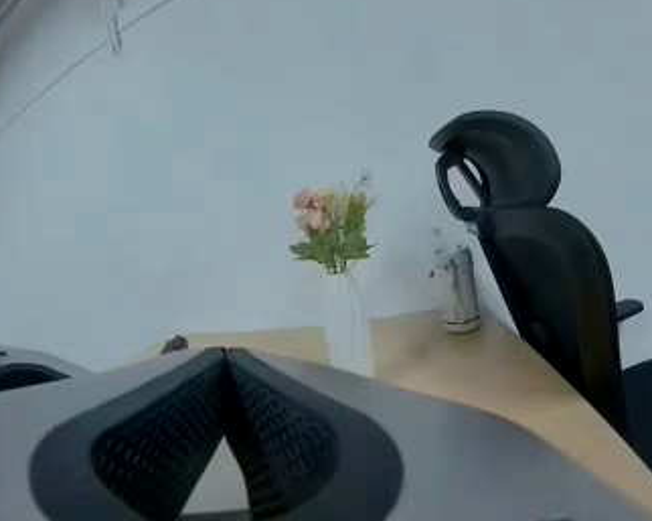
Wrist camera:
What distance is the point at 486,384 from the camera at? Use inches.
Around 18.9 inches.
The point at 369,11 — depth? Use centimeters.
I'd estimate 80.3 centimeters.
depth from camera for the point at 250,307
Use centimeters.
About 99.4 centimeters.
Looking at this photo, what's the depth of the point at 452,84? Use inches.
Its depth is about 31.9 inches.
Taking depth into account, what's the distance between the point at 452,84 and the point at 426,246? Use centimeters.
Best guess: 46.9 centimeters.
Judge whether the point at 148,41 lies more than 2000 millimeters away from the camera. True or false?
False.
